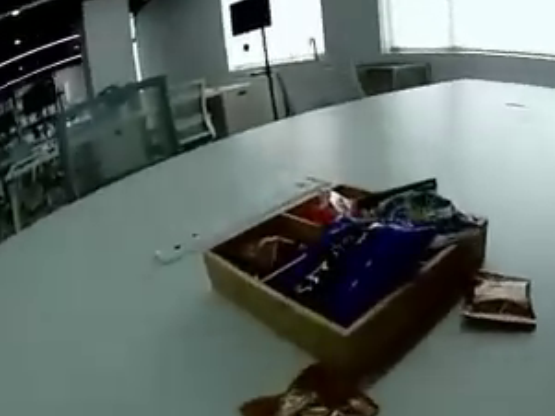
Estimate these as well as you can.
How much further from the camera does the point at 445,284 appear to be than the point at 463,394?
85 mm

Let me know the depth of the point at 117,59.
4853 mm

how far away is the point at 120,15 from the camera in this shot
4703 mm

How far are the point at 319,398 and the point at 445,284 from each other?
145 mm

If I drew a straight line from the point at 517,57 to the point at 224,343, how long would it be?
2460 mm

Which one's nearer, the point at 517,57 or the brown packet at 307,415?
the brown packet at 307,415

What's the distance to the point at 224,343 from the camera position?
319 mm

